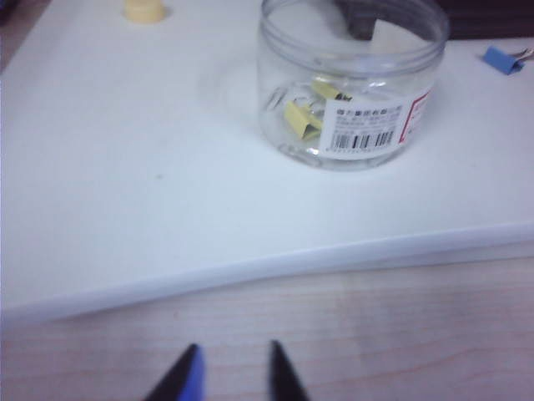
A bar sliding in from the right side of the image would reach which one last, the blue clip at (x=506, y=63) or the yellow clip at (x=306, y=125)?
Answer:
the yellow clip
Suppose the yellow clip at (x=306, y=125) gets towed away from the blue clip at (x=506, y=63). Which side of the yellow clip at (x=306, y=125) is at the front, left or right?
Answer:
left
Which would a lidar pulse from the camera bounce back from later: the blue clip at (x=506, y=63) or the jar?
Answer:
the blue clip
Which answer, left or right, is the mistaken side of the gripper where the jar sits in the camera view?
Answer:
left
If the camera focused exactly on the blue clip at (x=506, y=63), would the jar be blurred because it lies in front of the focus or behind the focus?
Answer:
in front of the focus
